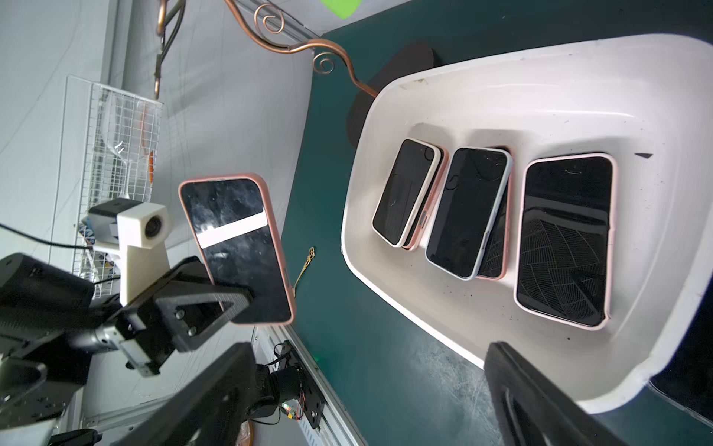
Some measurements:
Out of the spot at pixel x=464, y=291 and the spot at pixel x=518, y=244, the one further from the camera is the spot at pixel x=464, y=291.
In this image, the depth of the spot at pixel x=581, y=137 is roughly 26 centimeters.
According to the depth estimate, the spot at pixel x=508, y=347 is 9 centimeters from the camera.
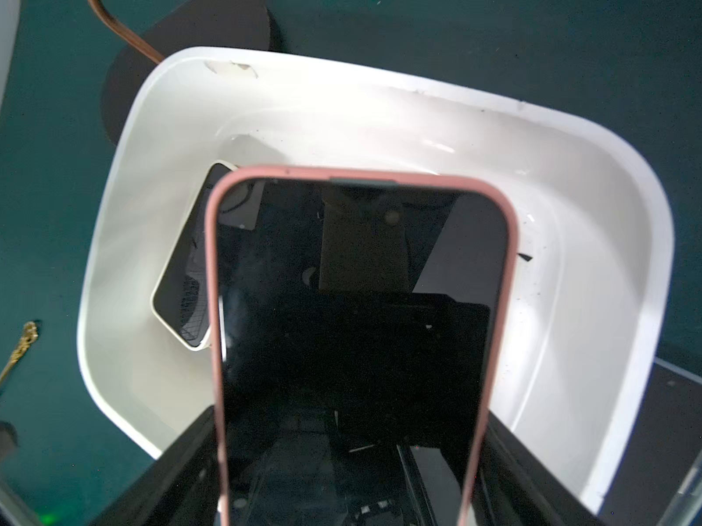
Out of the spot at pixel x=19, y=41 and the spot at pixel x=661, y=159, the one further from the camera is the spot at pixel x=19, y=41.
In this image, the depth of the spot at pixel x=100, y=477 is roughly 33 centimeters.
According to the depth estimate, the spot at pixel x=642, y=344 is 15 centimeters from the camera.
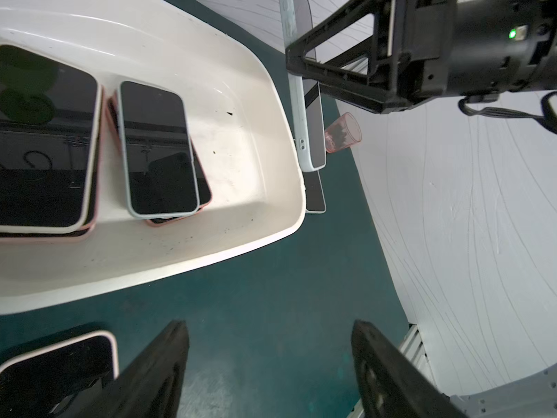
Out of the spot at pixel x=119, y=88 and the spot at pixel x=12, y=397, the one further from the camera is the spot at pixel x=119, y=88.
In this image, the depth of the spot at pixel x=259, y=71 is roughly 36 centimeters.
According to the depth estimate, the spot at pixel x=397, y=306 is 63 centimeters from the camera.
